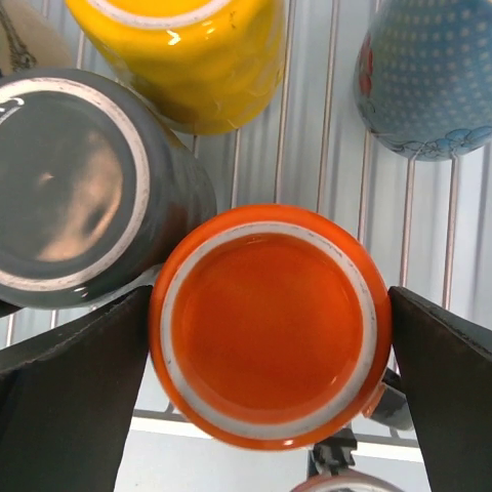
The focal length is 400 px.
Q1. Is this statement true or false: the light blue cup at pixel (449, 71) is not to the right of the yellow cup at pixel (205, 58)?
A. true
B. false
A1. B

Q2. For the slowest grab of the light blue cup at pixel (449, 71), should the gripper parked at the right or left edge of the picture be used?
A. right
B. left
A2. B

